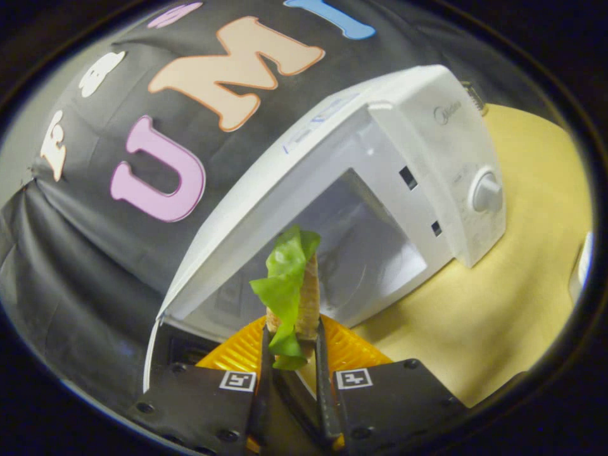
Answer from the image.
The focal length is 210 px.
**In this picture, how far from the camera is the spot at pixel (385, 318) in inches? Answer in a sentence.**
The spot at pixel (385, 318) sits about 10.4 in away.

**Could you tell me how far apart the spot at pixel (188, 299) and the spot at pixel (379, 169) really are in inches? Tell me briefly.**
Around 8.8 in.

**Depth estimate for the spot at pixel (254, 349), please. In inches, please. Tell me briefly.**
3.5 in.

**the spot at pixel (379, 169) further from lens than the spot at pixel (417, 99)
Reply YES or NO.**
YES.

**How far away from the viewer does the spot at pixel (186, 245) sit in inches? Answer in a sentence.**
Its depth is about 20.4 in.

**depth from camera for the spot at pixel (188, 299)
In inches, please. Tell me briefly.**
Approximately 6.7 in.

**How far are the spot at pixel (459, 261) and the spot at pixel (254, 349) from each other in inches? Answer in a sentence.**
It comes to 11.4 in.

